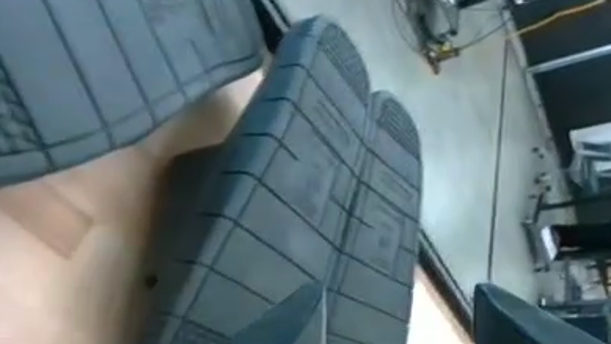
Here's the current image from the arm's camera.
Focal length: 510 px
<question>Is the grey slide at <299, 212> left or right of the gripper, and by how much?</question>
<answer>Left: 40 millimetres</answer>
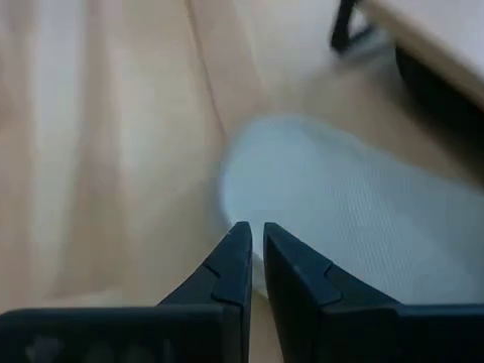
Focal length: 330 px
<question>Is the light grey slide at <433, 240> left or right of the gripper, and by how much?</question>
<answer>Right: 81 millimetres</answer>
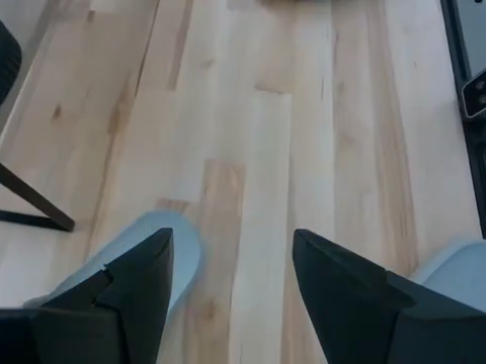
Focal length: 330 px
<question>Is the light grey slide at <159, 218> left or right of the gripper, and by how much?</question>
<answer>Left: 51 millimetres</answer>
